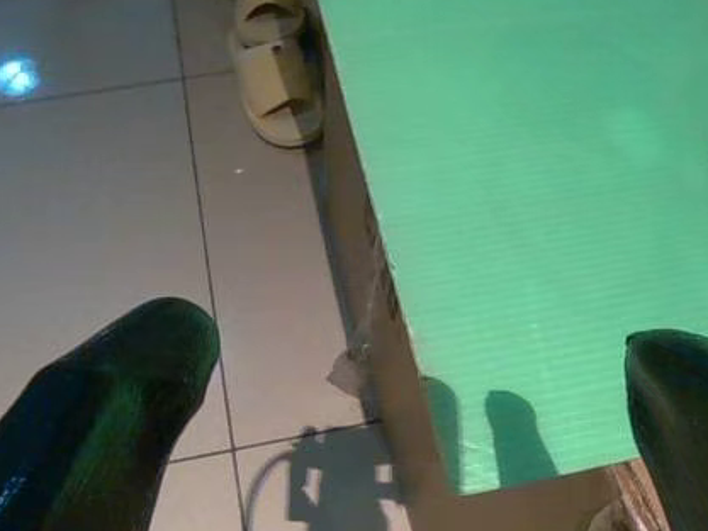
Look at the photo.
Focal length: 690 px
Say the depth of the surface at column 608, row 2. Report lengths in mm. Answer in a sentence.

The surface at column 608, row 2 is at a depth of 285 mm.

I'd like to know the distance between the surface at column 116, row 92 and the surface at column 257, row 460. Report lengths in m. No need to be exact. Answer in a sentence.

As the crow flies, the surface at column 116, row 92 to the surface at column 257, row 460 is 0.54 m.

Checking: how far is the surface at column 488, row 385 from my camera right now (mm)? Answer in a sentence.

Measured from the camera, the surface at column 488, row 385 is 195 mm away.

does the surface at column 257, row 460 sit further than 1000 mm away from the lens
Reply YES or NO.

NO.

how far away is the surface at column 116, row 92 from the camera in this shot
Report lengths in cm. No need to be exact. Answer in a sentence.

Looking through the camera, the surface at column 116, row 92 is about 95 cm away.

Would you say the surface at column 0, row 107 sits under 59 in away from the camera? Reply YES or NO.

YES.

